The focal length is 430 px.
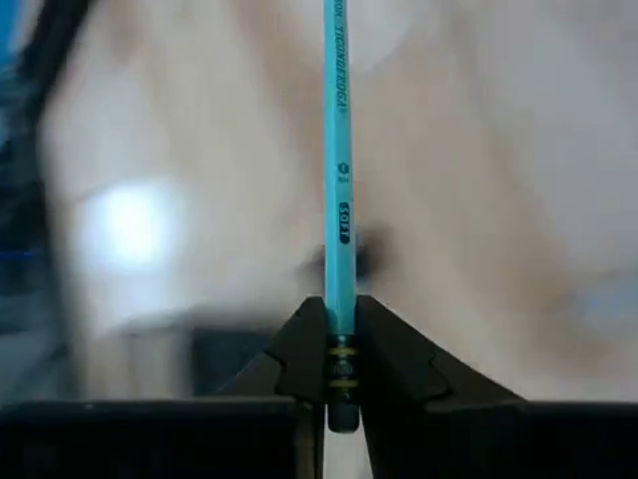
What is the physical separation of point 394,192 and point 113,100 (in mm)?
298

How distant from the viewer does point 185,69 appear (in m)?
0.293

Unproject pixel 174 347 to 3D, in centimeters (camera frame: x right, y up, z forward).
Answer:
(-9.7, -7.3, 28.5)

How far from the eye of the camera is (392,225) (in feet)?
0.600

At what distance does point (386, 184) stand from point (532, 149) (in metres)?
0.058

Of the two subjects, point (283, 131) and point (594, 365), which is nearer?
point (594, 365)

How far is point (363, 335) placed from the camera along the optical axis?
0.278 feet

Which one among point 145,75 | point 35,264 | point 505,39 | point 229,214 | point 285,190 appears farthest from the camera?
point 35,264

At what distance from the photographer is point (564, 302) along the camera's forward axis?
0.459ft

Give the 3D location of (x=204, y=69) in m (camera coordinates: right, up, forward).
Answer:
(-0.075, 0.110, 0.278)

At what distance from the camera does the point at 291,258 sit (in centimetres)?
22.1

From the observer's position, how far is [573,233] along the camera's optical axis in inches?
5.47

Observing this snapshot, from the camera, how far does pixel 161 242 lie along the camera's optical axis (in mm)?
306

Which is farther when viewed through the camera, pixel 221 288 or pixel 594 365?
pixel 221 288

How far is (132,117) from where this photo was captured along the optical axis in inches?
13.54

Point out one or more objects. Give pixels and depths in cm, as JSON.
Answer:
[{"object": "teal pencil", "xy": [336, 188], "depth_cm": 9.5}, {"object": "teal pen", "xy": [336, 160], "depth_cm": 9.6}]

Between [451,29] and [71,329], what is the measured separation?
1.378 feet

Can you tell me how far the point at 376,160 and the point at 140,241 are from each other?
217 millimetres
